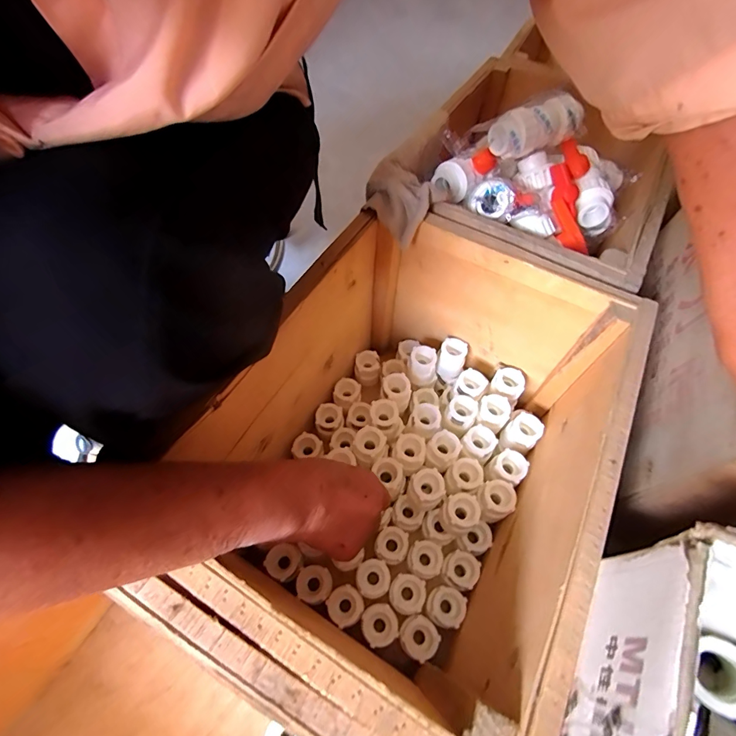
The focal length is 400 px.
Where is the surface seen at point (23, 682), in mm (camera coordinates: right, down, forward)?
(-326, 297, 374)

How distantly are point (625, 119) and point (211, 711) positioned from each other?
2.023 feet

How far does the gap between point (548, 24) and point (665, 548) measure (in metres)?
0.288

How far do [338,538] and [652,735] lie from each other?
0.208 meters

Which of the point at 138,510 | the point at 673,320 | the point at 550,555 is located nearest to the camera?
the point at 138,510

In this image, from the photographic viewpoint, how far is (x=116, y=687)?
41.4 centimetres

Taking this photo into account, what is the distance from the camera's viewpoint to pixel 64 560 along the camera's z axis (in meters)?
0.180

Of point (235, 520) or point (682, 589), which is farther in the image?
point (235, 520)

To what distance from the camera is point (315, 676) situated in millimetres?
223

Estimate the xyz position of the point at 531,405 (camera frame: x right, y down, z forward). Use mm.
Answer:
(225, 52, 547)

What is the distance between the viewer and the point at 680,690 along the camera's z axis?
15.2 cm

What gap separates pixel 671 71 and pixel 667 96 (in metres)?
0.011

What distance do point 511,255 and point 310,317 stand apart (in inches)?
8.62

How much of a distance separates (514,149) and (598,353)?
254mm

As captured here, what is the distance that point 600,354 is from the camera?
40.6 cm

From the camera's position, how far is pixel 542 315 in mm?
451

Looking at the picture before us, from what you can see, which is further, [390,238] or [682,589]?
[390,238]

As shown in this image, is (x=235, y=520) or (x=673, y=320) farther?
(x=673, y=320)

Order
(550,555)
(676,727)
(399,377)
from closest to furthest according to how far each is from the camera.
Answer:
(676,727) → (550,555) → (399,377)

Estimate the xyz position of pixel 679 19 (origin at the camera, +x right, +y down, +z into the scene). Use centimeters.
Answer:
(14.8, -16.5, 18.8)

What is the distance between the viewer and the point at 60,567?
18.0 cm

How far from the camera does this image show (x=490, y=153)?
48.7cm

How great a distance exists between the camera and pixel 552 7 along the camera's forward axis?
21.2 centimetres
